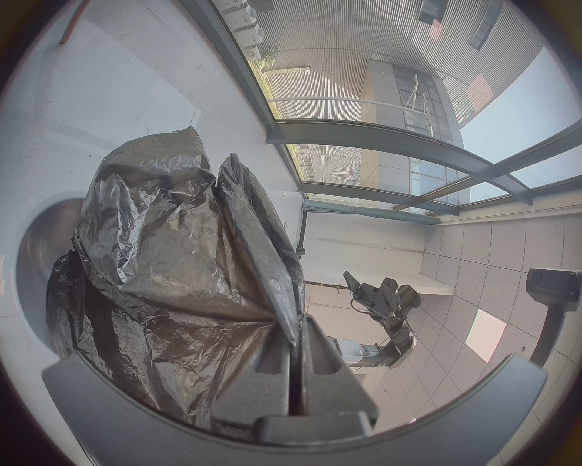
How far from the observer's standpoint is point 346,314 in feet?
11.108

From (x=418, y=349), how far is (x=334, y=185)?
418.5 cm

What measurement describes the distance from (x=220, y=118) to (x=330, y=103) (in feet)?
2.219

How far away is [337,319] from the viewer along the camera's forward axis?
11.198ft

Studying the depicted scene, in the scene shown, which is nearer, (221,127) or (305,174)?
(221,127)

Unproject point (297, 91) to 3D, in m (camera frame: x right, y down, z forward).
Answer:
(0.039, -0.833, 0.731)

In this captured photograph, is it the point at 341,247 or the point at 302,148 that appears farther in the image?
the point at 341,247

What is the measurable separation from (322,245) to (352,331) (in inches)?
89.49

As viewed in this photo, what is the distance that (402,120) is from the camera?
0.767 m

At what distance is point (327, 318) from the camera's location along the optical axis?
3.448 meters

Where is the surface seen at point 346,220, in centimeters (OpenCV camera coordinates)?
(123.8, -30.6, 337.0)

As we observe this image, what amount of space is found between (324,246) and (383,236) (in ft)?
4.520

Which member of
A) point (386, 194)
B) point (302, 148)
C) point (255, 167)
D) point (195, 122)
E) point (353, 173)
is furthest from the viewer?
point (386, 194)

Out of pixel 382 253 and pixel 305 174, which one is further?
pixel 382 253

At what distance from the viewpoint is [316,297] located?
3.487 m

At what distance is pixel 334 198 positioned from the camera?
3090 millimetres

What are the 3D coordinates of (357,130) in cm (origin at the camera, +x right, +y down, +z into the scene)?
(46.0, -71.3, 92.1)

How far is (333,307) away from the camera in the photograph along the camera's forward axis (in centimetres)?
343.1

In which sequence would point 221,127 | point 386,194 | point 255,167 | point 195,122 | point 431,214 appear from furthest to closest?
point 431,214 > point 386,194 > point 255,167 > point 221,127 > point 195,122

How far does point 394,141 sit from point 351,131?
0.314 metres

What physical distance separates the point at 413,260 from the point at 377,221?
1.348m

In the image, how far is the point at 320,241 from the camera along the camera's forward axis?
11.324 feet

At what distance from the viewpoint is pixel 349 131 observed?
93.3 cm
